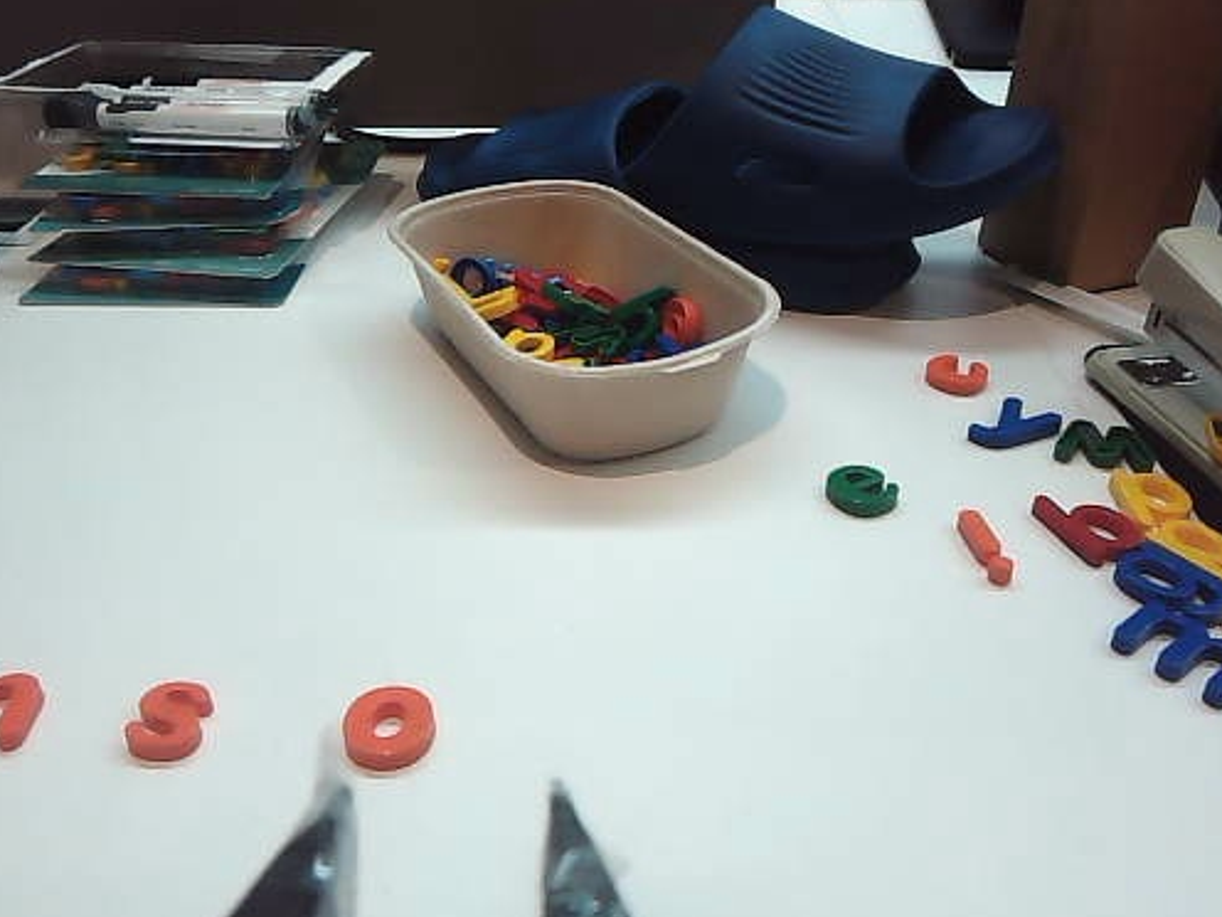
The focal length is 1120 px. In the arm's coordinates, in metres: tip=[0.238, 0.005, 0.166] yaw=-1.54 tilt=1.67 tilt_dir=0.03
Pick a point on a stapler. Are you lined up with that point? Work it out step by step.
Stapler: pixel (1220, 380)
Spot straight below the gripper: below the image
Offset right in the image ≈ 0.238 m
Offset up in the image ≈ 0.293 m
Image right, in the arm's axes = (cos(yaw), sin(yaw)) = (cos(-1.54), sin(-1.54)) = (0.031, -1.000)
Image up, in the arm's axes = (-sin(yaw), cos(yaw)) = (1.000, 0.031)
Move = offset right · image right + offset up · image up = 0.238 · (0.031, -1.000) + 0.293 · (1.000, 0.031) = (0.300, -0.229) m
Target = tip + move = (0.238, 0.005) + (0.300, -0.229) = (0.538, -0.224) m
Distance to move = √(0.300² + (-0.229)²) = 0.377 m
Lined up (within 0.02 m)? 0.377 ≥ 0.02, so no
